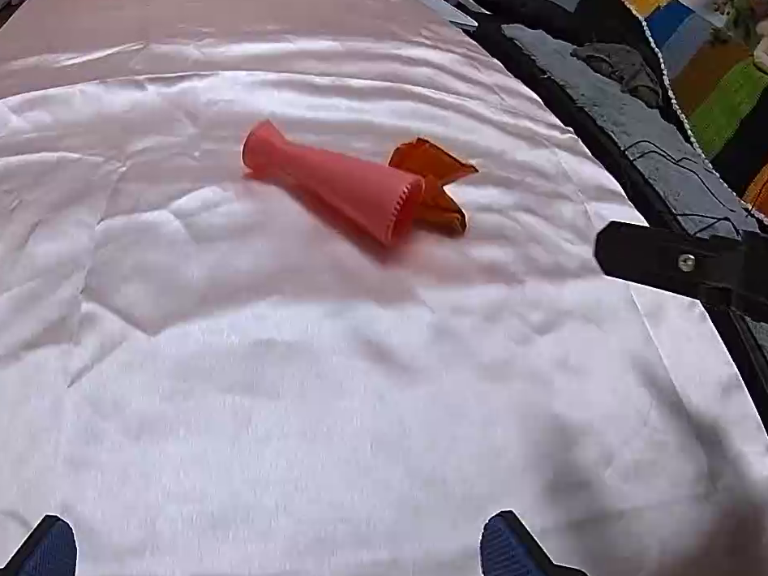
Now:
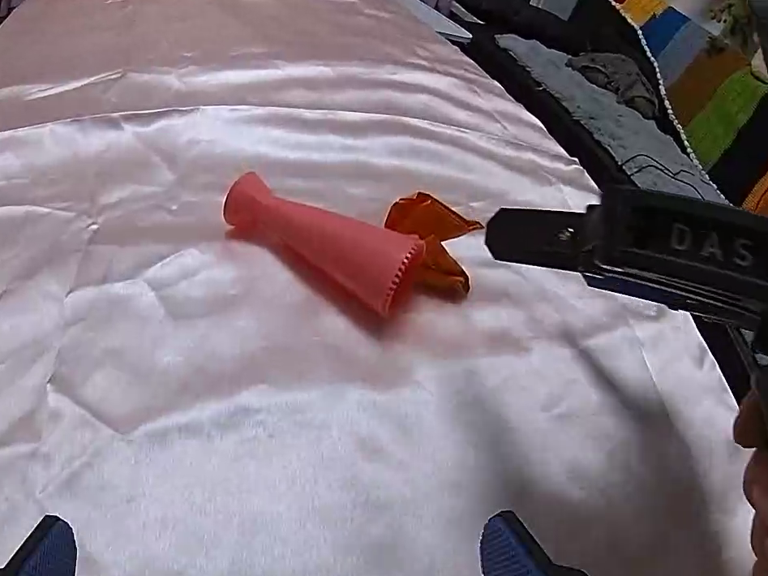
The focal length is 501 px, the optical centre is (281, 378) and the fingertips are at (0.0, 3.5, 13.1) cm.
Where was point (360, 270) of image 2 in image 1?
[366, 203]
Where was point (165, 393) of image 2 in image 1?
[188, 301]
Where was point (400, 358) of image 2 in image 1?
[402, 279]
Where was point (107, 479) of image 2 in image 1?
[132, 377]
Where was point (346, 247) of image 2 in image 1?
[353, 183]
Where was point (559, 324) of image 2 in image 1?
[551, 263]
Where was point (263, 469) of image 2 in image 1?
[277, 367]
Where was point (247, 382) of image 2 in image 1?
[263, 293]
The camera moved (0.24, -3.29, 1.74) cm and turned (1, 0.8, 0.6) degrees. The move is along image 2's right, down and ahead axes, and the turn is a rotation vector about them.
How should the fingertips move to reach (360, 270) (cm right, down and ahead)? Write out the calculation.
In image 1: (366, 203)
Lens distortion: too large to triangulate
Estimated depth ~ 19.8 cm
Right of the camera ~ 3.2 cm
Down from the camera ~ -4.4 cm
From the fingertips = (right, down, depth) - fingertips = (3.2, -4.4, 19.8) - (0.0, 3.5, 13.1) = (3.2, -7.9, 6.7) cm
Would closing now pinch that exact spot? no
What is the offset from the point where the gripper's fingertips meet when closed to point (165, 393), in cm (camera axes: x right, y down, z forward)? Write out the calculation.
In image 1: (188, 301)
Lens distortion: small
Corrected for the turn = (188, 301) rotated by (-1, -0.8, -0.6) degrees = (180, 311)
Shift in y = 311 - 393 = -82 px
Pixels from centre = 311 - 378 = -67 px
Depth = (focal length * move down - pixels from centre * move ahead) / shift = (501 * (-3.29) - (-67) * 1.74) / (-82) = (-1648.29 - (-116.58)) / (-82) = -1531.71 / (-82) = 18.7 cm
Right of the camera = (x - centre x) * depth / focal length = (165 - 281) * 18.7 / 501 = -4.3 cm
Down from the camera = (y - centre y) * depth / focal length = (393 - 378) * 18.7 / 501 = 0.6 cm
From the fingertips = (right, down, depth) - fingertips = (-4.3, 0.6, 18.7) - (0.0, 3.5, 13.1) = (-4.3, -2.9, 5.6) cm
Would closing now pinch that exact spot? no
